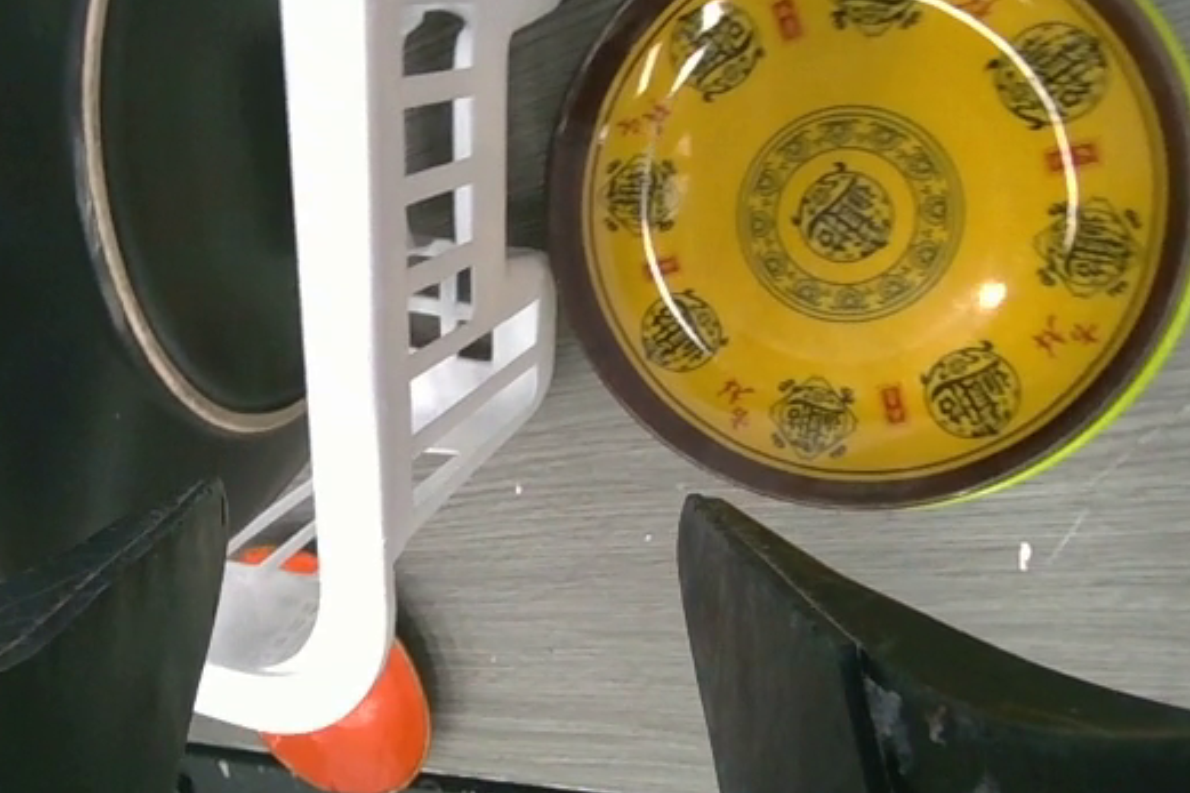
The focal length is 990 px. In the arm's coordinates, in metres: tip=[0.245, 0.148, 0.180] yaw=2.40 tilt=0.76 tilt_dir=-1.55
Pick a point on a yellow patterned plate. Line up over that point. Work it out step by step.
Yellow patterned plate: at (875, 199)
Spot straight below the gripper: (757, 295)
Offset right in the picture ≈ 0.027 m
Offset up in the picture ≈ 0.029 m
Picture right, in the arm's axes = (cos(yaw), sin(yaw)) = (cos(2.40), sin(2.40)) = (-0.737, 0.675)
Picture up, in the arm's axes = (-sin(yaw), cos(yaw)) = (-0.675, -0.737)
Move = offset right · picture right + offset up · picture up = 0.027 · (-0.737, 0.675) + 0.029 · (-0.675, -0.737) = (-0.039, -0.003) m
Goal = tip + move = (0.245, 0.148) + (-0.039, -0.003) = (0.206, 0.145) m
Distance to move = √((-0.039)² + (-0.003)²) = 0.039 m
Lined up before moving (within 0.02 m)? 0.039 ≥ 0.02, so no
